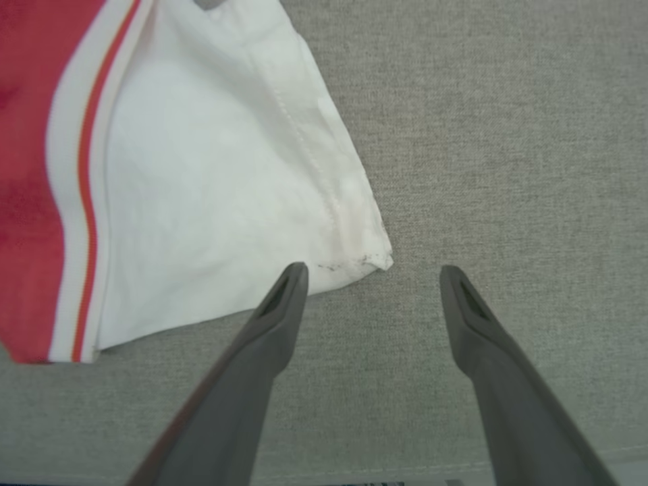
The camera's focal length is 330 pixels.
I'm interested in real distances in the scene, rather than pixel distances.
How far would I have to move to get from the spot at 302,153 to the spot at 641,208 in a straight line? 14.1 centimetres.
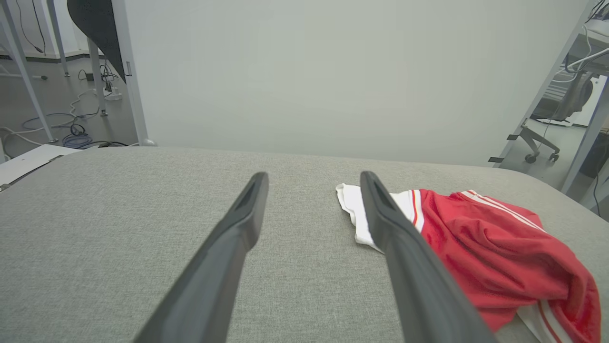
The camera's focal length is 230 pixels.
How far would I have to move to get from the spot at 310,225 to the spot at 105,255 in a straight line? 21.6 centimetres.
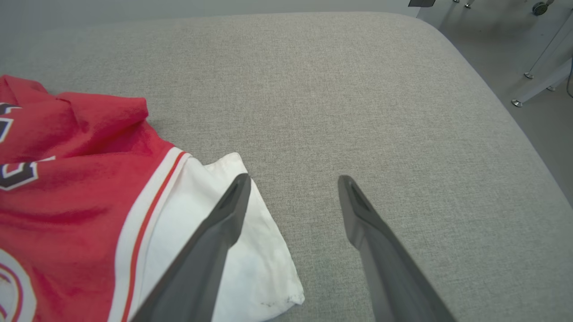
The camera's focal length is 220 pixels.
How far would I have to move to get from the spot at 73,74 to the spot at 378,106 in a straight line? 35.1 centimetres.
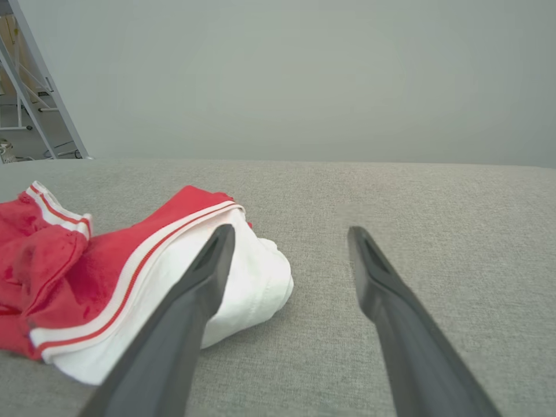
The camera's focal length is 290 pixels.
How far would I have to move to get from the spot at 256,227 to the spot at 540,380 in a straight line? 22.8 centimetres.
